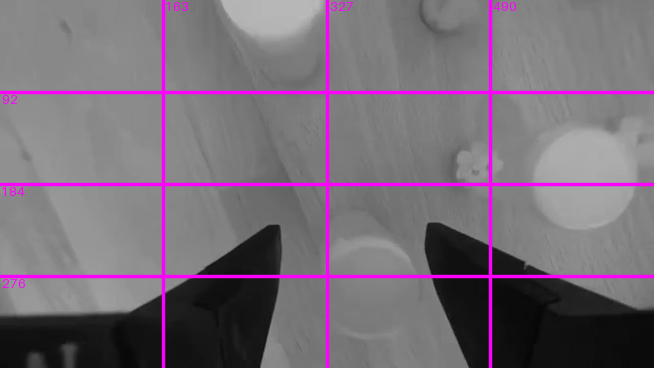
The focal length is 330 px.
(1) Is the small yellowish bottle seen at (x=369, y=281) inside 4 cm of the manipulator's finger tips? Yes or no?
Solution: Yes
